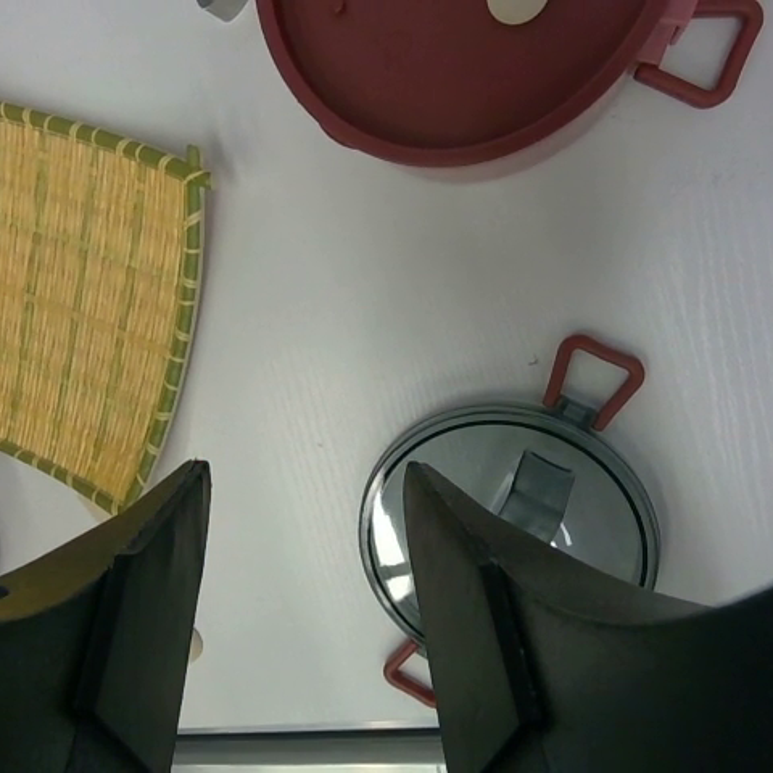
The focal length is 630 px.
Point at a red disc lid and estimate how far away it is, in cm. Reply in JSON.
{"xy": [411, 81], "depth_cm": 22.9}
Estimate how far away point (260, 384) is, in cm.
34.7
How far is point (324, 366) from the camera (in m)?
0.33
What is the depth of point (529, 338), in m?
0.29
